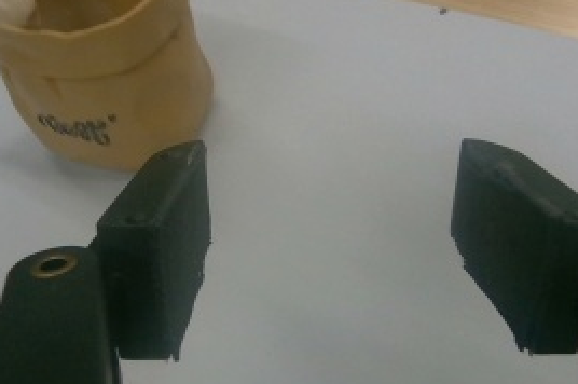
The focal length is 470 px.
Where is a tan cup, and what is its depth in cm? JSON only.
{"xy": [104, 67], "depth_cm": 16.6}
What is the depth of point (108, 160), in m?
0.203
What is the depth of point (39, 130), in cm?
19.9
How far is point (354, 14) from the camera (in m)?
0.274
